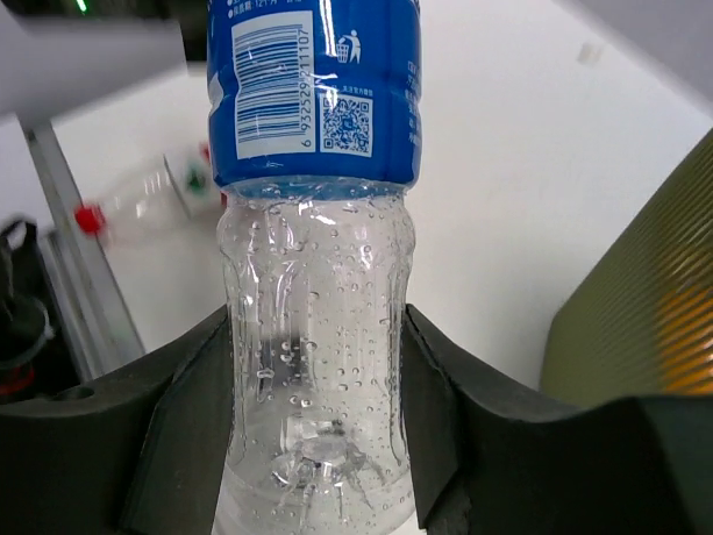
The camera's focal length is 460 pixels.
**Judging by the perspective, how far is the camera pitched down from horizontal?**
About 63°

